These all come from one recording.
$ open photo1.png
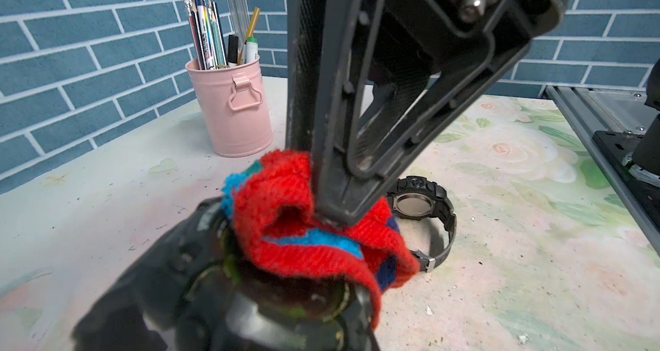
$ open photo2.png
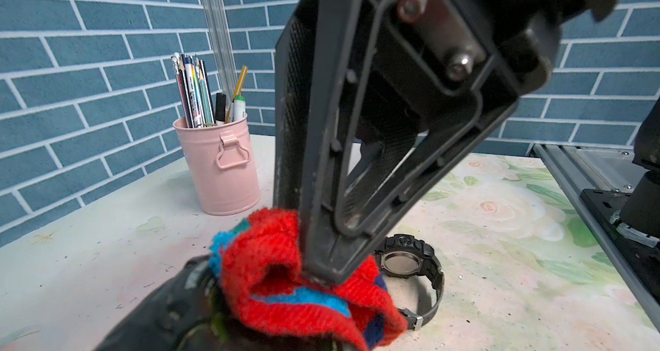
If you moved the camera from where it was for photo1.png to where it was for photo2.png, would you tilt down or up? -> Up.
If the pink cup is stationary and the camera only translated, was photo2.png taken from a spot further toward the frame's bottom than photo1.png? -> No.
